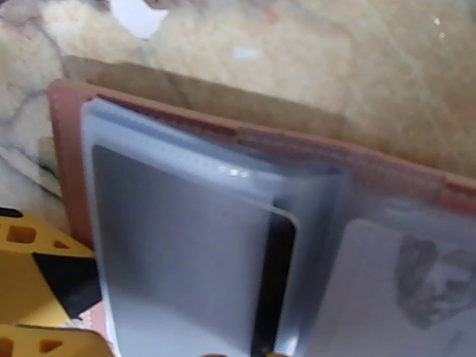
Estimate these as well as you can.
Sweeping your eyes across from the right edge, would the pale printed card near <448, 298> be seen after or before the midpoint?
before
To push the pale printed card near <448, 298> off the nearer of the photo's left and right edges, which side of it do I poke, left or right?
left
